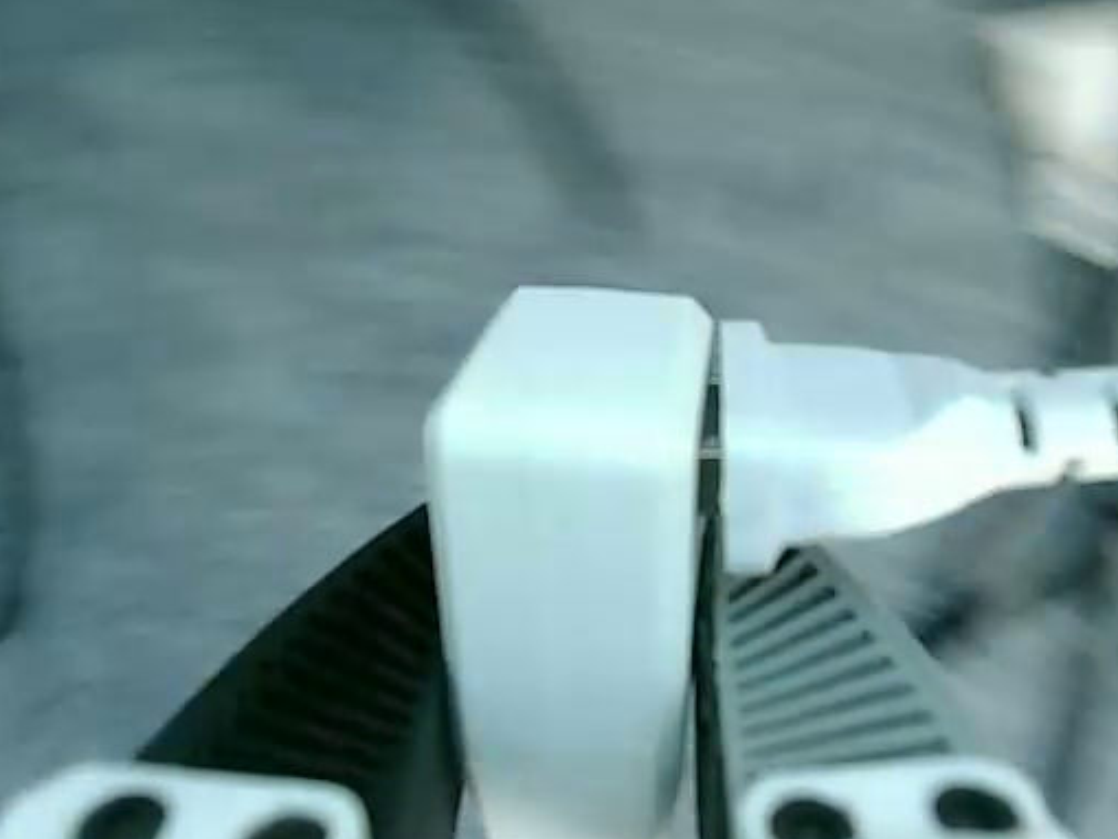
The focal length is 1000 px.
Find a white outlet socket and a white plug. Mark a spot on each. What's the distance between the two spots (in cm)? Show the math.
White outlet socket: pixel (565, 554), depth ~ 9.2 cm
White plug: pixel (919, 449), depth ~ 9.6 cm
Offset across the image ~ 3.5 cm
Depth offset = 9.6 - 9.2 = 0.4 cm
Total distance = sqrt(offset across the image**2 + depth offset**2) = sqrt(3.5**2 + 0.4**2) = 3.5 cm
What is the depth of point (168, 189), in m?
0.204
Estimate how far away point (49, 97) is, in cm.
19.9
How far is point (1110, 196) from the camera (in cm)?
17.6
